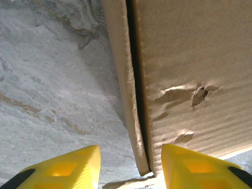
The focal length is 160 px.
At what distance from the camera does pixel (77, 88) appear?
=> 133 millimetres
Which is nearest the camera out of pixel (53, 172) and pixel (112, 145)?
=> pixel (53, 172)
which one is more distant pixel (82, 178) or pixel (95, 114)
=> pixel (95, 114)
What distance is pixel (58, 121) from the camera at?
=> 146 millimetres
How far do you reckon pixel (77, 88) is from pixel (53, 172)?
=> 78 millimetres
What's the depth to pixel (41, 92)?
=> 128 millimetres
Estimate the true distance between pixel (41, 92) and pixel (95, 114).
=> 51 millimetres
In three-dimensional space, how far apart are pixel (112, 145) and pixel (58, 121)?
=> 68 millimetres
